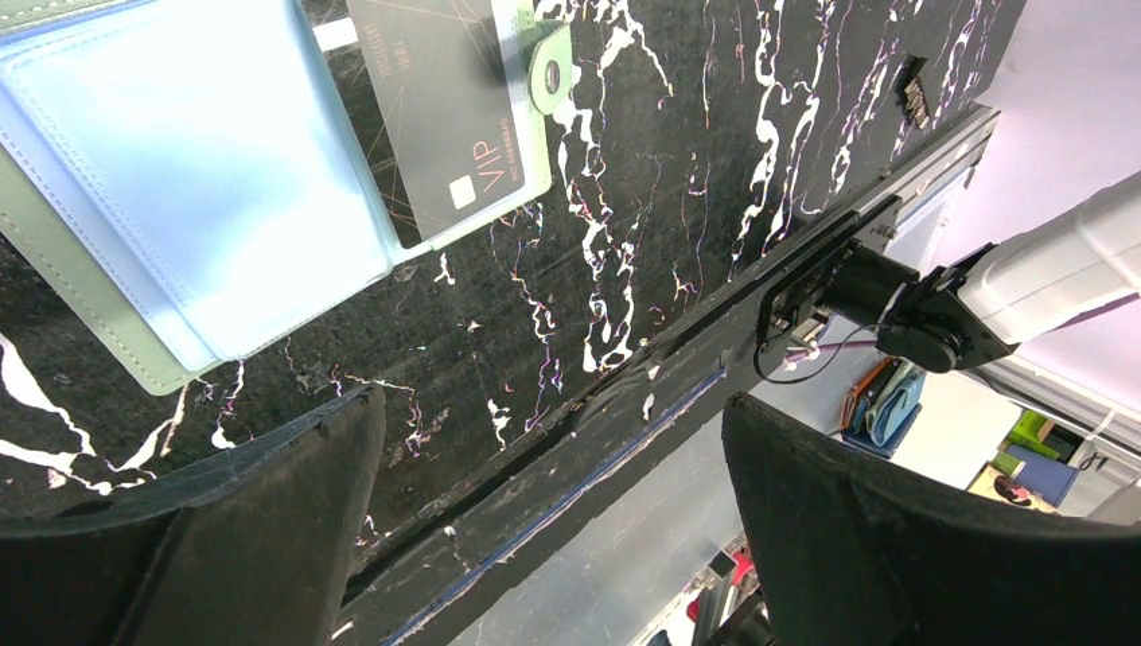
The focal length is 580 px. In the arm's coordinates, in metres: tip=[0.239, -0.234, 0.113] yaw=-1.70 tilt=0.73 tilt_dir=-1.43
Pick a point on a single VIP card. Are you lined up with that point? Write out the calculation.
Single VIP card: pixel (437, 108)
Going straight down, the gripper lands at: (387, 255)
Offset right in the image ≈ 0.026 m
Offset up in the image ≈ 0.045 m
Image right, in the arm's axes = (cos(yaw), sin(yaw)) = (cos(-1.70), sin(-1.70)) = (-0.129, -0.992)
Image up, in the arm's axes = (-sin(yaw), cos(yaw)) = (0.992, -0.129)
Move = offset right × image right + offset up × image up = 0.026 × (-0.129, -0.992) + 0.045 × (0.992, -0.129) = (0.041, -0.032) m
New position = tip + move = (0.239, -0.234) + (0.041, -0.032) = (0.280, -0.266) m
Length of the move = √(0.041² + (-0.032)²) = 0.052 m
Lined up (within 0.02 m)? 0.052 ≥ 0.02, so no
